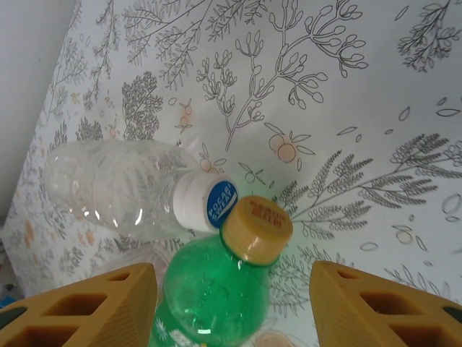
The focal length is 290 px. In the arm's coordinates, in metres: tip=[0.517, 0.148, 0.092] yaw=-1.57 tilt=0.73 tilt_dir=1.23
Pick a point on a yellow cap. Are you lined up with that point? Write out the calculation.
Yellow cap: at (256, 228)
Going straight down, the gripper lands at: (296, 232)
Gap right in the image ≈ -0.012 m
Gap up in the image ≈ 0.004 m
Image right, in the arm's axes = (cos(yaw), sin(yaw)) = (cos(-1.57), sin(-1.57)) = (0.001, -1.000)
Image up, in the arm's axes = (-sin(yaw), cos(yaw)) = (1.000, 0.001)
Move = gap right × image right + gap up × image up = -0.012 × (0.001, -1.000) + 0.004 × (1.000, 0.001) = (0.004, 0.012) m
Target = tip + move = (0.517, 0.148) + (0.004, 0.012) = (0.521, 0.160) m
Distance to move = √(0.004² + 0.012²) = 0.013 m
Lined up (within 0.02 m)? 0.013 < 0.02, so yes
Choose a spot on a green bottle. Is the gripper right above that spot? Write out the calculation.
Green bottle: at (209, 296)
Going straight down, the gripper lands at: (296, 232)
Gap right in the image ≈ -0.032 m
Gap up in the image ≈ -0.034 m
Image right, in the arm's axes = (cos(yaw), sin(yaw)) = (cos(-1.57), sin(-1.57)) = (0.001, -1.000)
Image up, in the arm's axes = (-sin(yaw), cos(yaw)) = (1.000, 0.001)
Move = gap right × image right + gap up × image up = -0.032 × (0.001, -1.000) + (-0.034) × (1.000, 0.001) = (-0.034, 0.032) m
Target = tip + move = (0.517, 0.148) + (-0.034, 0.032) = (0.483, 0.180) m
Distance to move = √((-0.034)² + 0.032²) = 0.047 m
Lined up (within 0.02 m)? 0.047 ≥ 0.02, so no
